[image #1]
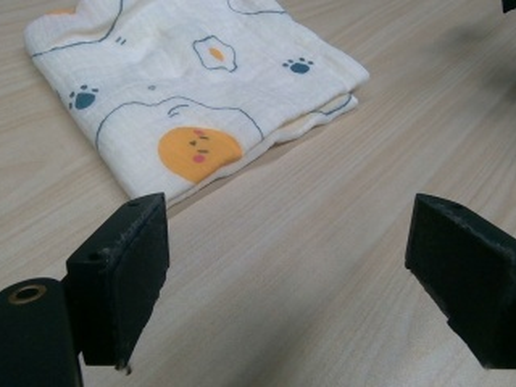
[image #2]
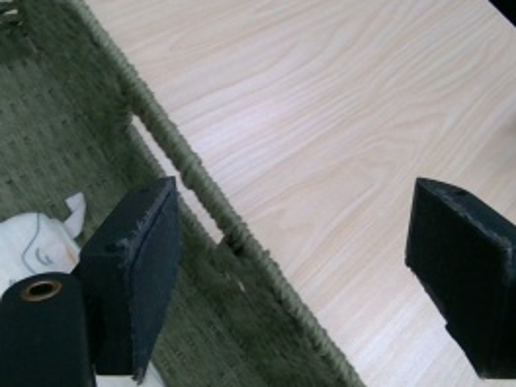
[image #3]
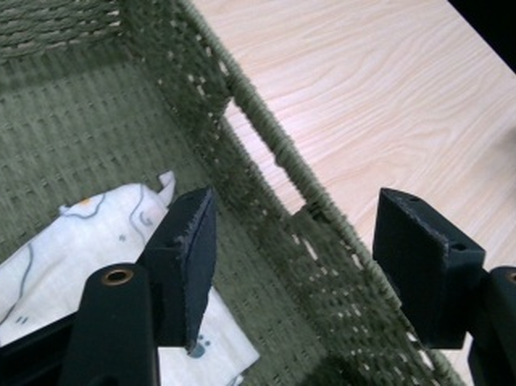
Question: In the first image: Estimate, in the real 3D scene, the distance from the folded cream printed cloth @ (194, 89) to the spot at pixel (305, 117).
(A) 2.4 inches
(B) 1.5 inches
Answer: (A)

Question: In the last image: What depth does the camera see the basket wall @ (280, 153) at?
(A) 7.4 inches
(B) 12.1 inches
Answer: (A)

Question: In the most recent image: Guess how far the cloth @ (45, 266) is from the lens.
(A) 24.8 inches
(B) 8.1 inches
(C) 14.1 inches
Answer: (B)

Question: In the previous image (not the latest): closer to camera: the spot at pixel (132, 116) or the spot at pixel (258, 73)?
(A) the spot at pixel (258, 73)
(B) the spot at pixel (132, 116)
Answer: (B)

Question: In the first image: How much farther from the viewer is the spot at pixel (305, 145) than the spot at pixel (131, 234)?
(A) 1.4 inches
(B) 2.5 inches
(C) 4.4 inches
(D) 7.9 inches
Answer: (C)

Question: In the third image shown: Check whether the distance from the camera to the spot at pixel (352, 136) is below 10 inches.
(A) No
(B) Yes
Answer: (A)

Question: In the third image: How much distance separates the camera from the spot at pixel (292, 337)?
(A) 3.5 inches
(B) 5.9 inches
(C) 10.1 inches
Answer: (C)

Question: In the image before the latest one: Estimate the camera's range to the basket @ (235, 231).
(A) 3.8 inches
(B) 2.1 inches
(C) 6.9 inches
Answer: (C)

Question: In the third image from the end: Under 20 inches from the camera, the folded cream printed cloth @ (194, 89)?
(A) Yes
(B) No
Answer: (A)

